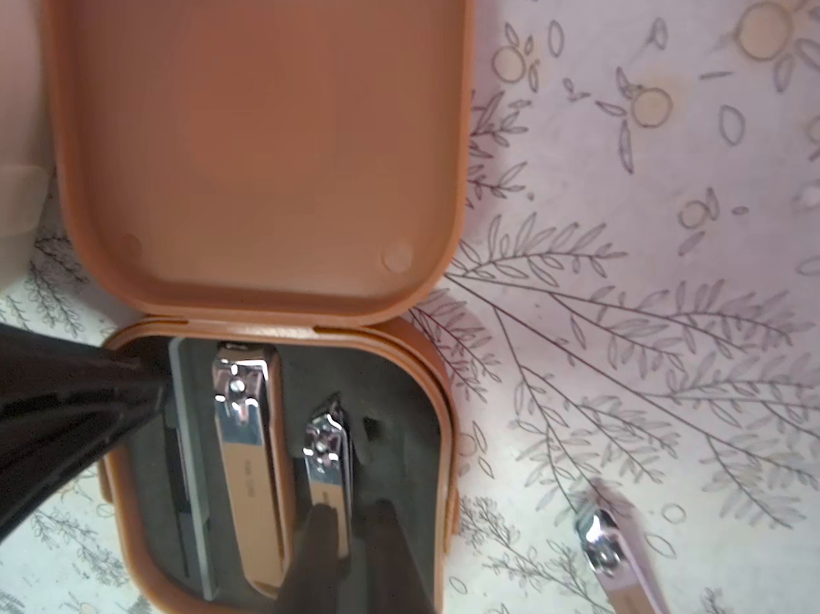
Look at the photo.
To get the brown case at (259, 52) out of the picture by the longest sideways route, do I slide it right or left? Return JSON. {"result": "right"}
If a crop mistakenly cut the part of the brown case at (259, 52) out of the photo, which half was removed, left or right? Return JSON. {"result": "left"}
